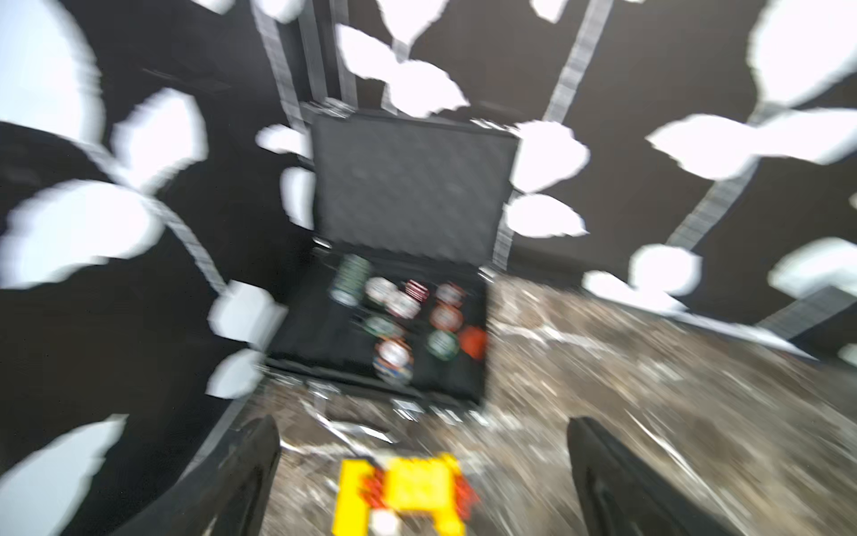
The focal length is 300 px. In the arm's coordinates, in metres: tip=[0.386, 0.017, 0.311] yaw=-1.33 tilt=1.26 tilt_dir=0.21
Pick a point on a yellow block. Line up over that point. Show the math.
Yellow block: at (352, 508)
Spot straight below the gripper: (400, 533)
Error right in the image: about -0.049 m
Error up in the image: about 0.016 m
Image right, in the arm's axes = (cos(yaw), sin(yaw)) = (cos(-1.33), sin(-1.33)) = (0.238, -0.971)
Image up, in the arm's axes = (-sin(yaw), cos(yaw)) = (0.971, 0.238)
Move = error right * image right + error up * image up = -0.049 * (0.238, -0.971) + 0.016 * (0.971, 0.238) = (0.004, 0.051) m
New position = tip + move = (0.386, 0.017) + (0.004, 0.051) = (0.390, 0.068) m
Length of the move = sqrt(0.004^2 + 0.051^2) = 0.051 m
Lined up before moving (within 0.02 m)? 0.051 >= 0.02, so no
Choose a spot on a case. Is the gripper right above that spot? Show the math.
Case: at (412, 179)
Spot straight below the gripper: (400, 533)
Error right in the image: about -0.002 m
Error up in the image: about 0.353 m
Image right, in the arm's axes = (cos(yaw), sin(yaw)) = (cos(-1.33), sin(-1.33)) = (0.238, -0.971)
Image up, in the arm's axes = (-sin(yaw), cos(yaw)) = (0.971, 0.238)
Move = error right * image right + error up * image up = -0.002 * (0.238, -0.971) + 0.353 * (0.971, 0.238) = (0.342, 0.086) m
New position = tip + move = (0.386, 0.017) + (0.342, 0.086) = (0.728, 0.103) m
Length of the move = sqrt(0.342^2 + 0.086^2) = 0.353 m
Lined up (within 0.02 m)? 0.353 >= 0.02, so no
